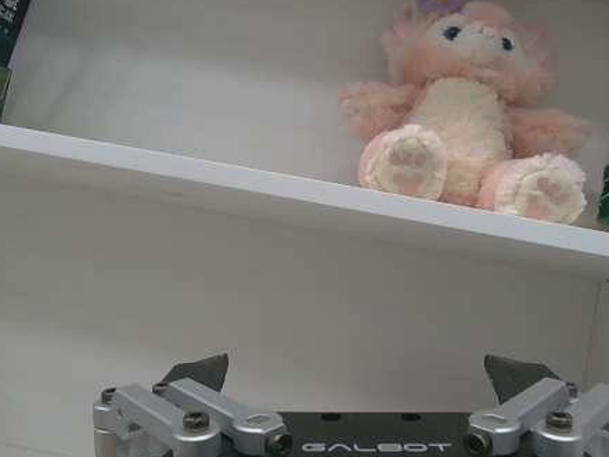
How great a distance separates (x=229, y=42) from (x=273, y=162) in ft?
0.541

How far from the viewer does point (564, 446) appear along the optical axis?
0.113 metres

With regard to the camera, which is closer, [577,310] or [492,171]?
[492,171]

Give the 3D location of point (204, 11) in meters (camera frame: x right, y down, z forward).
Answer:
(-0.126, -0.274, 0.698)

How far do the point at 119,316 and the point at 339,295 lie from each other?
0.885ft

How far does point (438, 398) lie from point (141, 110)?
0.506 meters

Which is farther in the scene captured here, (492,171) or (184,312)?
(184,312)

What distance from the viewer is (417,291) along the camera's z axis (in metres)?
0.638

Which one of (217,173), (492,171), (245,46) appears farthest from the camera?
(245,46)

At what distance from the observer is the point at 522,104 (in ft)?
1.839

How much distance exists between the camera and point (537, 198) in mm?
428

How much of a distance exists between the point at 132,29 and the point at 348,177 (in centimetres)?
33.7

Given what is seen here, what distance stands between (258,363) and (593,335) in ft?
1.293

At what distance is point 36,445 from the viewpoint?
66.3 cm

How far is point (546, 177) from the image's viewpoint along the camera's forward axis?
42.6 cm

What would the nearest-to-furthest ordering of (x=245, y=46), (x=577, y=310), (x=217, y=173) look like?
(x=217, y=173)
(x=577, y=310)
(x=245, y=46)

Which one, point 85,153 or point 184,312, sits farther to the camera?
point 184,312

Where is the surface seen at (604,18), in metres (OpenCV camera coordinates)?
(0.368, -0.258, 0.648)

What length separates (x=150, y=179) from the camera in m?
0.474

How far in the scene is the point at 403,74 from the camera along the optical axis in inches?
22.70

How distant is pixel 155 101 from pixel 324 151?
0.731 ft

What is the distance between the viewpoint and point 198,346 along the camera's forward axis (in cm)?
65.6

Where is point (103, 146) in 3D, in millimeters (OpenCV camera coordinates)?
(-160, -65, 441)
